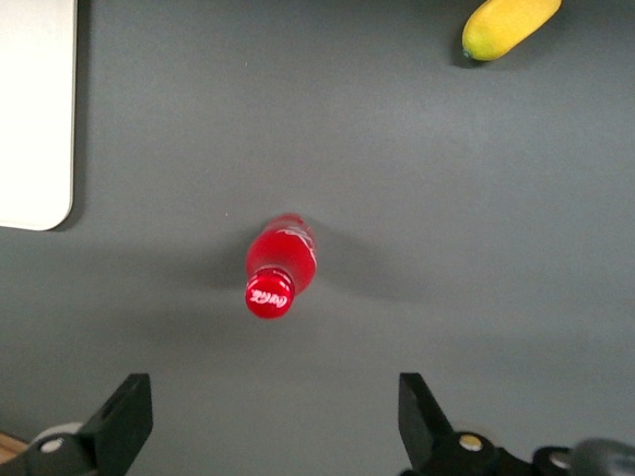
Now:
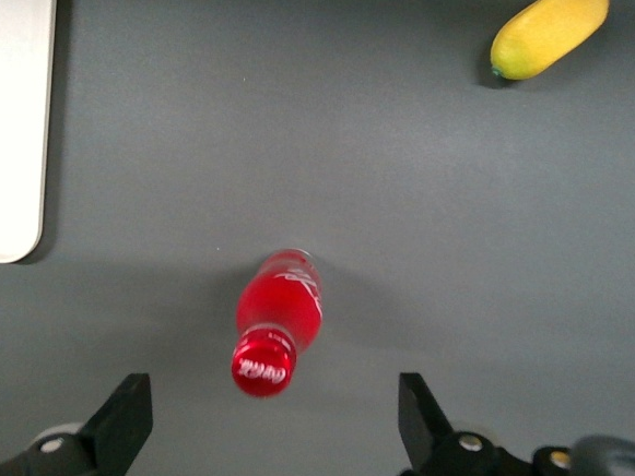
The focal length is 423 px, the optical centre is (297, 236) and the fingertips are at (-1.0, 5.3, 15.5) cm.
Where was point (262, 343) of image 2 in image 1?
[268, 278]
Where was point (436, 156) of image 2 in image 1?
[416, 129]
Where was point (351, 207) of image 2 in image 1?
[342, 176]
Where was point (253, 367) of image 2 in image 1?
[261, 295]
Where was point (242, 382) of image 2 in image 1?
[253, 307]
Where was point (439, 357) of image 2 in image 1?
[424, 306]
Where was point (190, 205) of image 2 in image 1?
[201, 177]
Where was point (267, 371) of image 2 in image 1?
[272, 298]
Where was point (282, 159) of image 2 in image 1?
[281, 134]
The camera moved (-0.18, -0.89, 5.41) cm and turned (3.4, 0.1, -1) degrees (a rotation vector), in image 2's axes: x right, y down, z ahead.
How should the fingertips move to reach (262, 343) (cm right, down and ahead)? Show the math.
Match in image 1: (268, 278)
Lens distortion: small
Corrected for the turn = (268, 278) rotated by (-3.4, -0.1, 1) degrees = (266, 303)
Disparity in y = 303 - 343 = -40 px
Pixels from centre = 303 - 236 = 67 px
Depth = (focal length * move down - pixels from centre * move ahead) / disparity = (423 * (-0.89) - 67 * 5.41) / (-40) = (-376.47 - 362.47) / (-40) = -738.94 / (-40) = 18.5 cm
Right of the camera = (x - centre x) * depth / focal length = (262 - 297) * 18.5 / 423 = -1.5 cm
Down from the camera = (y - centre y) * depth / focal length = (343 - 236) * 18.5 / 423 = 4.7 cm
From the fingertips = (right, down, depth) - fingertips = (-1.5, 4.7, 18.5) - (-1.0, 5.3, 15.5) = (-0.5, -0.6, 3.0) cm
Would closing now pinch that exact spot? no
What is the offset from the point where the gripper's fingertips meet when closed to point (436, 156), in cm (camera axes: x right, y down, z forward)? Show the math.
Match in image 1: (416, 129)
Lens distortion: small
Corrected for the turn = (416, 129) rotated by (-3.4, -0.1, 1) degrees = (415, 157)
Disparity in x = 415 - 436 = -21 px
Pixels from centre = 415 - 297 = 118 px
Depth = (focal length * move right - pixels from centre * move ahead) / disparity = (423 * (-0.18) - 118 * 5.41) / (-21) = (-76.14 - 638.38) / (-21) = -714.52 / (-21) = 34.0 cm
Right of the camera = (x - centre x) * depth / focal length = (436 - 297) * 34.0 / 423 = 11.2 cm
Down from the camera = (y - centre y) * depth / focal length = (156 - 236) * 34.0 / 423 = -6.4 cm
From the fingertips = (right, down, depth) - fingertips = (11.2, -6.4, 34.0) - (-1.0, 5.3, 15.5) = (12.2, -11.7, 18.5) cm
Would closing now pinch that exact spot? no
